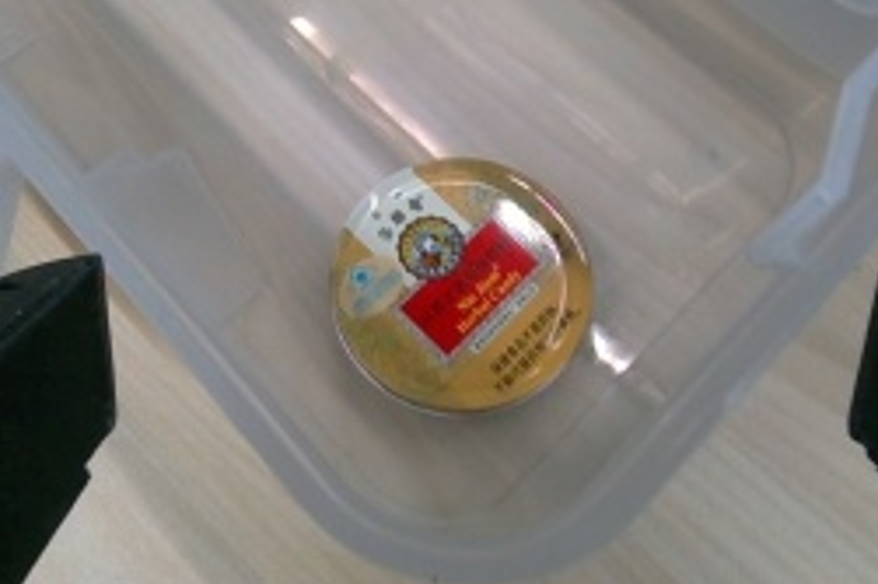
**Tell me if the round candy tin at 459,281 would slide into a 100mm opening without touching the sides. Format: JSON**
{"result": true}

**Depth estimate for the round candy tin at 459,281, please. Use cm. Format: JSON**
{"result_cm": 20.5}

